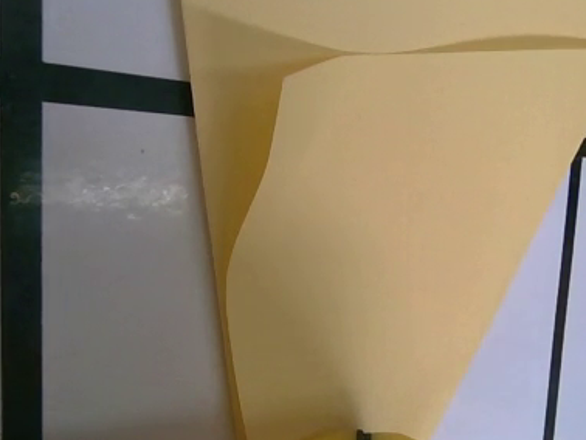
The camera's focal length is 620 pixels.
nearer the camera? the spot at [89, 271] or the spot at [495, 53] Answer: the spot at [89, 271]
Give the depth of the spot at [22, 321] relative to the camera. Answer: 3 in
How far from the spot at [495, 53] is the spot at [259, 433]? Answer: 3 in
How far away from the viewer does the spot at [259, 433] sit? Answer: 3 in
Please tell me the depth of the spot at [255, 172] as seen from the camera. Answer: 3 in
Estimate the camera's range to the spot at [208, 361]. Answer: 3 in
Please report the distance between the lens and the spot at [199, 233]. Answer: 3 in
